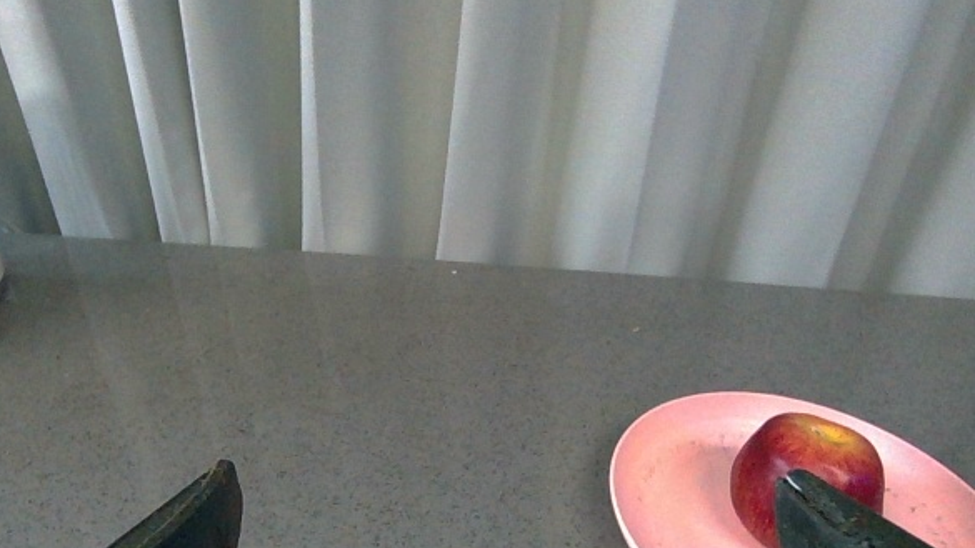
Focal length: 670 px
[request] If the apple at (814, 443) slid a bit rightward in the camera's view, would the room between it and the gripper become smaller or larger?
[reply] Larger
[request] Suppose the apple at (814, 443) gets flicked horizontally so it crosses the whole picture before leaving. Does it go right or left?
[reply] Left
